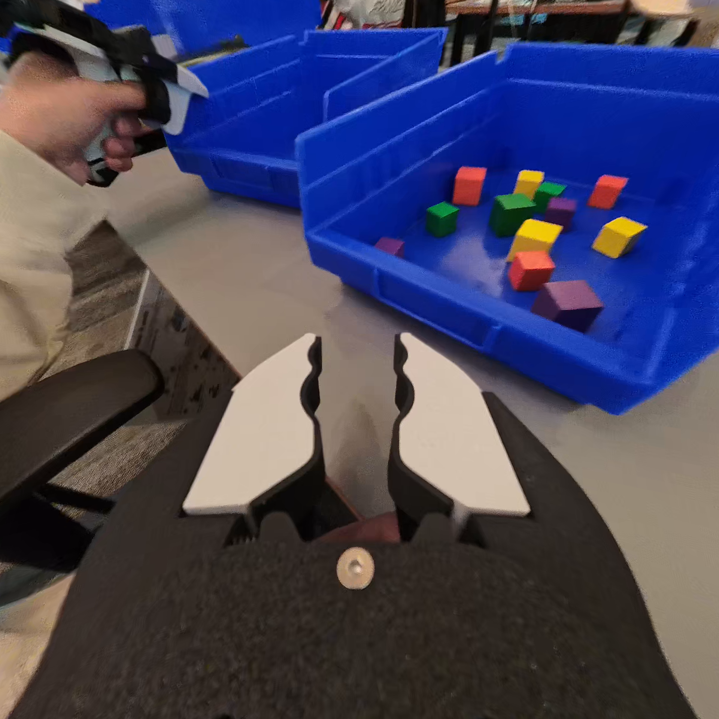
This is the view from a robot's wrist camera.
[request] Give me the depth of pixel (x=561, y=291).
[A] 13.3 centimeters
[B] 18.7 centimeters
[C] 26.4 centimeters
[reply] B
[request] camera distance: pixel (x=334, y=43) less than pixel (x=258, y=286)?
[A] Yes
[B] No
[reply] B
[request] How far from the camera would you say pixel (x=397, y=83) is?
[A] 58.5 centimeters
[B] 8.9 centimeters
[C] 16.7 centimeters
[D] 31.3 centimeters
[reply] D
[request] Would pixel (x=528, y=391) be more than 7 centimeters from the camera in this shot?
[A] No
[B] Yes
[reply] B
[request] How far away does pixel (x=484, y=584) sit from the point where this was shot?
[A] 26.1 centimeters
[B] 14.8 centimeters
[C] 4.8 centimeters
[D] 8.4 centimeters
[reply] C
